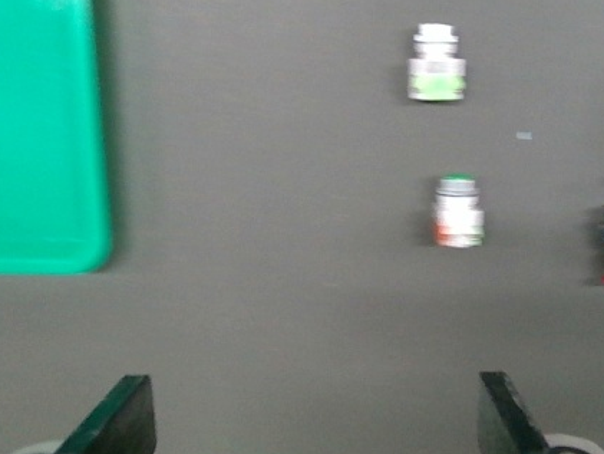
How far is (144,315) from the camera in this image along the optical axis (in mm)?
567

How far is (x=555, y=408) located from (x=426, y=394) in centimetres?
13.6

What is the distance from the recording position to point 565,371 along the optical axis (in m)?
0.548

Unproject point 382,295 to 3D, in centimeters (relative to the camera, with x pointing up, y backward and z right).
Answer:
(-6.6, -54.1, 7.9)

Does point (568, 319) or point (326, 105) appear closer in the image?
point (326, 105)

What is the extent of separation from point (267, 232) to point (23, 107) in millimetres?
245

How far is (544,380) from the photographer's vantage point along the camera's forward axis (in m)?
0.553

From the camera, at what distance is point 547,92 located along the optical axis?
47.6 cm

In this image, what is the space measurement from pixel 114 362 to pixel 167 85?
283 mm

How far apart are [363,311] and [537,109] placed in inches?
9.85

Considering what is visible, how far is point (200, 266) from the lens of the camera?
0.548 m

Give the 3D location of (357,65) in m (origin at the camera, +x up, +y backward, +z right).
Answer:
(0.143, -0.485, 0.050)

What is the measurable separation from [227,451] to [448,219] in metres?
0.340

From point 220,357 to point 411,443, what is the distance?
0.218 meters

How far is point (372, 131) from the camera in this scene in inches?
19.66

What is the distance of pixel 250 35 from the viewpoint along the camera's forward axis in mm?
485

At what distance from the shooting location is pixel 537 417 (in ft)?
1.853

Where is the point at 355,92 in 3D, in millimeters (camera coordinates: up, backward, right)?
(120, -491, 48)

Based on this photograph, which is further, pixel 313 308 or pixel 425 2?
pixel 313 308

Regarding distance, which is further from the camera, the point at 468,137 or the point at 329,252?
the point at 329,252

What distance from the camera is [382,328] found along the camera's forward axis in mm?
551
